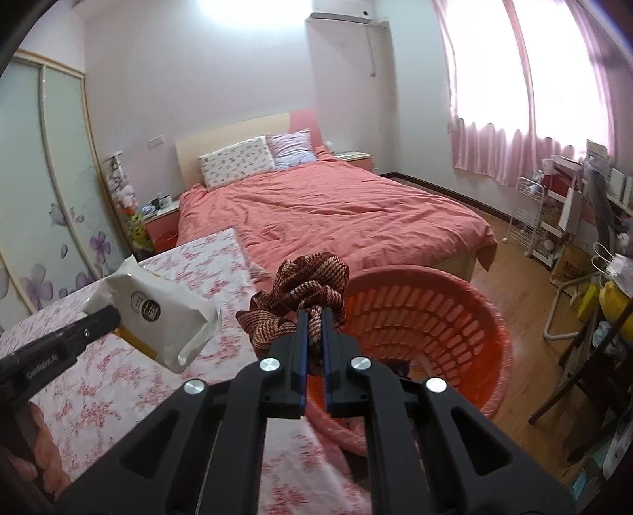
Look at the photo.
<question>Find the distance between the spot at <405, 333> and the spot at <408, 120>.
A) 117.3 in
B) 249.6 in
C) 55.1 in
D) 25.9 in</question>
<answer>A</answer>
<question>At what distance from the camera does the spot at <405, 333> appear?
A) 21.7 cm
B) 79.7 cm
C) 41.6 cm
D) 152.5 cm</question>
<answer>C</answer>
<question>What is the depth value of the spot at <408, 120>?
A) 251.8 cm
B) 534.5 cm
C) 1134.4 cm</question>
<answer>A</answer>
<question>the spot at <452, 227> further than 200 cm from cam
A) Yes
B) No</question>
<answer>B</answer>
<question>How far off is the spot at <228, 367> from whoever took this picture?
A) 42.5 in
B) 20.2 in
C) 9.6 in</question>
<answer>C</answer>
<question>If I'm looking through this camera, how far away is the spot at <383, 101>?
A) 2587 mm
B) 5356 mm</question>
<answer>A</answer>
